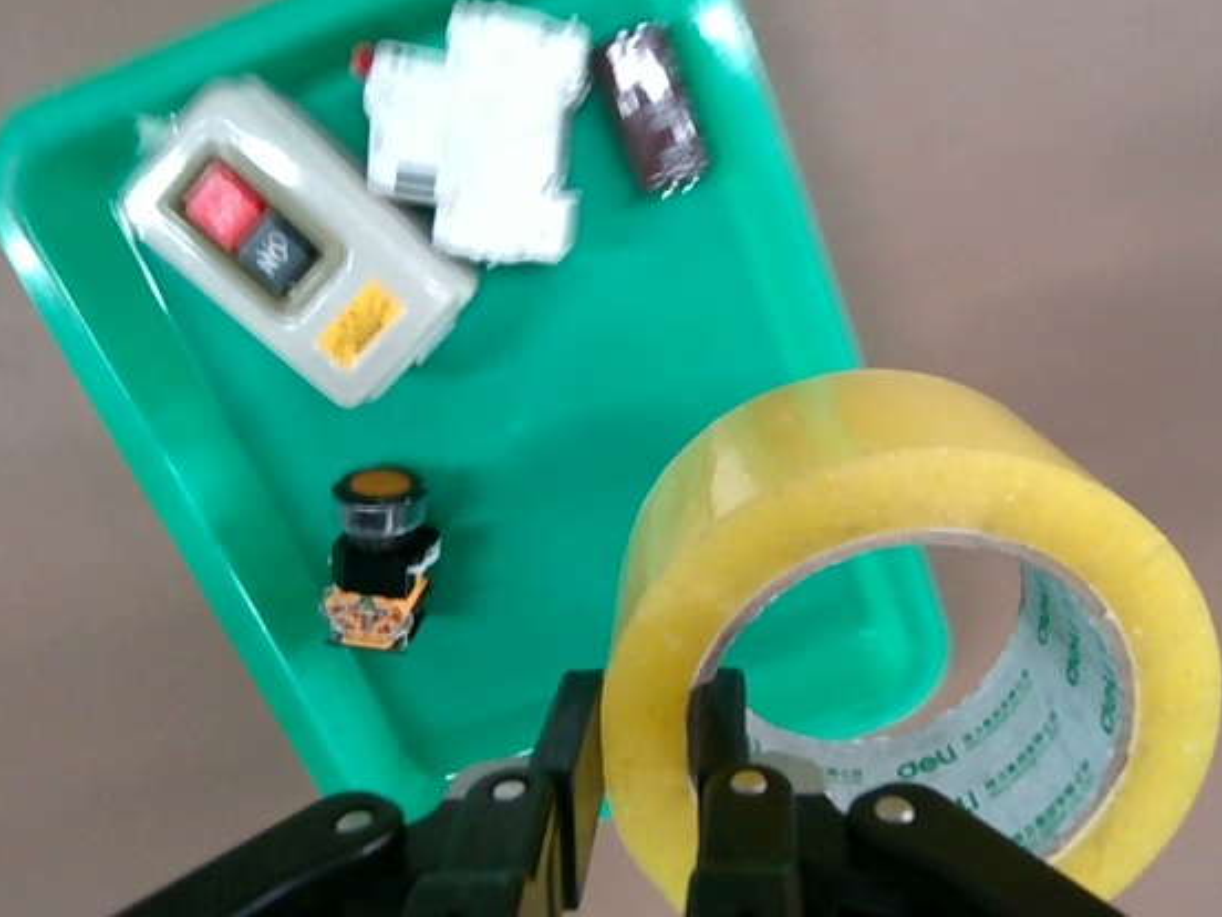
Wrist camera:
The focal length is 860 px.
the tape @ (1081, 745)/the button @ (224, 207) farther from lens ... the button
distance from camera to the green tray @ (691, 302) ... 32.8 cm
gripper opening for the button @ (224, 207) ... 2.2 cm
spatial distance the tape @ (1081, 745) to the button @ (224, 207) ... 27.5 cm
